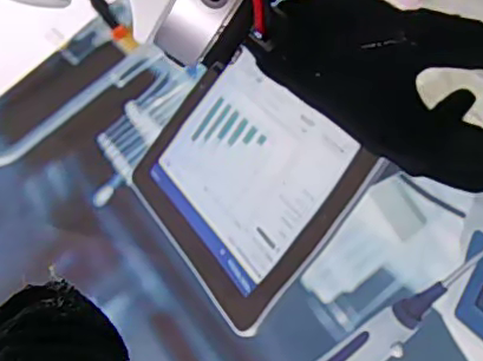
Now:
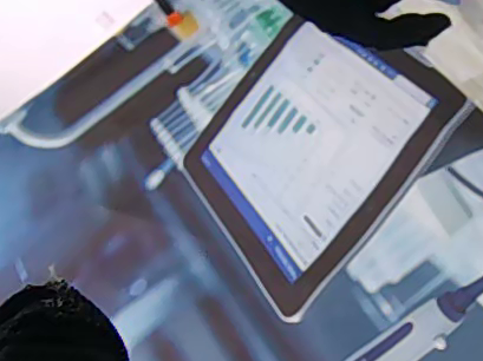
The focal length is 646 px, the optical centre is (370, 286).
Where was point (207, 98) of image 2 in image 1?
[155, 112]
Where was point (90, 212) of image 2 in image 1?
[36, 232]
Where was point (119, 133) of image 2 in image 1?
[66, 150]
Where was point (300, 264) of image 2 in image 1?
[254, 277]
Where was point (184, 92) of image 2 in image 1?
[132, 106]
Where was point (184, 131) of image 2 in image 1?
[133, 146]
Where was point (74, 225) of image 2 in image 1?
[21, 245]
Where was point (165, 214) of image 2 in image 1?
[115, 230]
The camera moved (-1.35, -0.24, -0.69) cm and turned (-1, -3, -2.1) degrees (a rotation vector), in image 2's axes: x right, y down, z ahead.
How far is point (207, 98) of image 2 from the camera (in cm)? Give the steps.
Match in image 1: (155, 112)
Lens distortion: small
With the camera's turn undone = (155, 112) rotated by (1, 3, 2.1) degrees = (198, 96)
Disparity in x = 198 - 207 = -9 px, too small to triangulate
Depth ≈ 107.5 cm
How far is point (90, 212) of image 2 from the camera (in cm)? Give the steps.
Match in image 1: (36, 232)
Lens distortion: small
With the camera's turn undone = (36, 232) rotated by (1, 3, 2.1) degrees = (80, 211)
Disparity in x = 80 - 90 = -10 px
Pixels from centre = 80 - 370 = -290 px
Depth = (focal length * move right - pixels from centre * move ahead) / disparity = (646 * (-1.35) - (-290) * (-0.69)) / (-10) = (-872.1 - 200.1) / (-10) = -1072.2 / (-10) = 107.2 cm
